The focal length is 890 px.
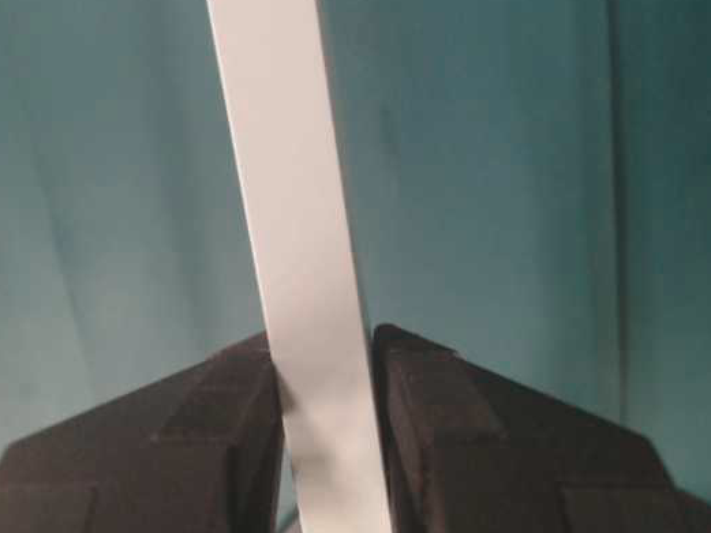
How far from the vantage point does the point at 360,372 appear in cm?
13.6

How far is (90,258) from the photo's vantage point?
1.765 ft

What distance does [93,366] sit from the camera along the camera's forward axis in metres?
0.558

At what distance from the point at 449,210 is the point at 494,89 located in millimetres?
74

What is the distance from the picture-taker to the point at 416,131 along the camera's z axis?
51.4 centimetres

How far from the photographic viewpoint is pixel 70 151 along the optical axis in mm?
520

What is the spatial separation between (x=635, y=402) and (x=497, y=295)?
0.343 ft

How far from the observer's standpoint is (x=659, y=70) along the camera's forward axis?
47.1 cm

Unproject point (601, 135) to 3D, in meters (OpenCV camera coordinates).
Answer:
(0.134, -0.072, 0.491)

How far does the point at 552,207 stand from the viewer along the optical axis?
0.512 meters

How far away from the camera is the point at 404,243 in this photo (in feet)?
1.737

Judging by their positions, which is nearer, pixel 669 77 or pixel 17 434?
pixel 669 77

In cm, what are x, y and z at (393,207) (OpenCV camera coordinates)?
(2.2, -3.5, 52.4)

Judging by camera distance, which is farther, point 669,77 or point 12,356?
point 12,356

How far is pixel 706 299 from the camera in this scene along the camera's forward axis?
1.656 feet

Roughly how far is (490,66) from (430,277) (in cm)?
12.7

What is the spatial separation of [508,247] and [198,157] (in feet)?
0.622

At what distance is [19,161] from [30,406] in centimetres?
16.1

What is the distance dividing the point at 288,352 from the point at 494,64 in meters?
0.390

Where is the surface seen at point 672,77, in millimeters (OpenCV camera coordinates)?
(165, -99, 470)
